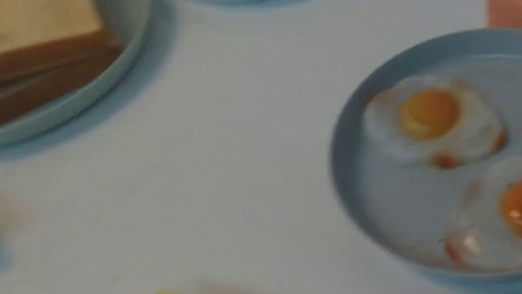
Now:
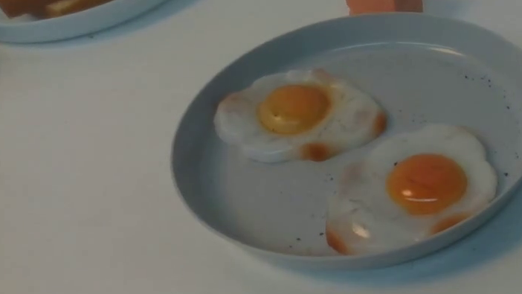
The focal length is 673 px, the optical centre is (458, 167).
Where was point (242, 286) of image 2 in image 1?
[374, 272]
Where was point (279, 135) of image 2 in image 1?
[414, 139]
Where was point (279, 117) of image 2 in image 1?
[416, 122]
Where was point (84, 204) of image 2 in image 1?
[254, 171]
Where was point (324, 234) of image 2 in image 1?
[443, 241]
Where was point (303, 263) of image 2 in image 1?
[426, 269]
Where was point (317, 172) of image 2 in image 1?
[443, 181]
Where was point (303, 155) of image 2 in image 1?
[432, 162]
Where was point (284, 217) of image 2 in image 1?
[412, 217]
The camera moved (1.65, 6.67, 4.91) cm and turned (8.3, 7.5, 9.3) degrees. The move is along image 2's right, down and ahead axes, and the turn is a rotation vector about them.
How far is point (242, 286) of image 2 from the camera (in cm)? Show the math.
In image 1: (374, 272)
Lens distortion: small
Without the rotation = (374, 272) rotated by (-8.3, -7.5, -9.3) degrees = (306, 399)
Disparity in y = 399 - 286 = 113 px
Pixels from centre = 399 - 167 = 232 px
Depth = (focal length · move down - pixels from centre · move ahead) / disparity = (673 · 6.67 - 232 · 4.91) / 113 = (4488.91 - 1139.12) / 113 = 3349.79 / 113 = 29.6 cm
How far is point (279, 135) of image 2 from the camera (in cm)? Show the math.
In image 1: (414, 139)
Lens distortion: small
Without the rotation = (414, 139) rotated by (-8.3, -7.5, -9.3) degrees = (328, 252)
Disparity in y = 252 - 135 = 117 px
Pixels from centre = 252 - 167 = 85 px
Depth = (focal length · move down - pixels from centre · move ahead) / disparity = (673 · 6.67 - 85 · 4.91) / 117 = (4488.91 - 417.35) / 117 = 4071.56 / 117 = 34.8 cm
